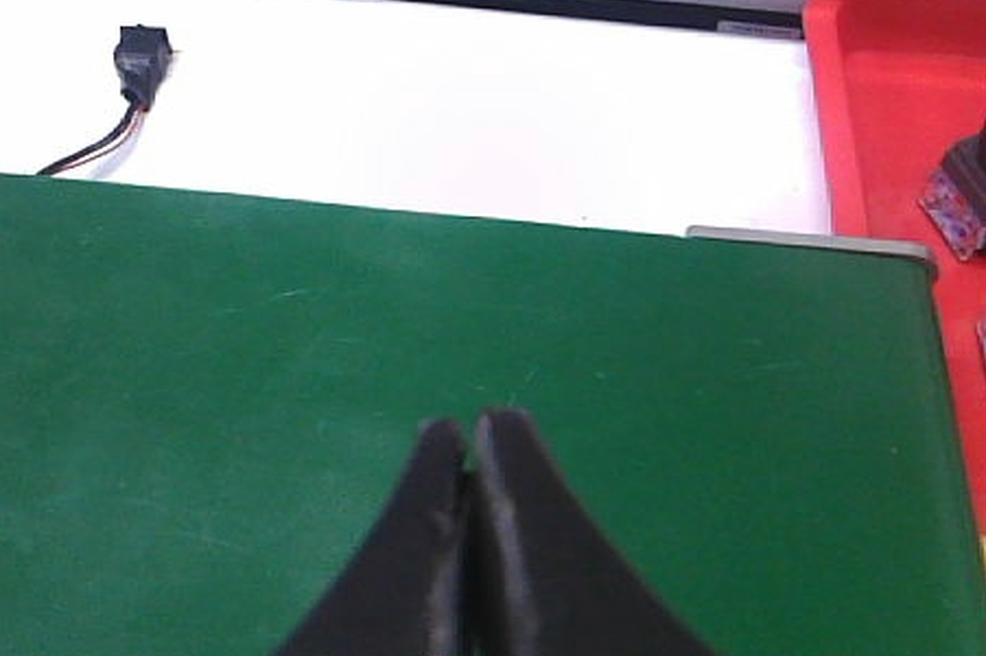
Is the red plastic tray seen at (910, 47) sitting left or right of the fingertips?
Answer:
For the red plastic tray, it's right.
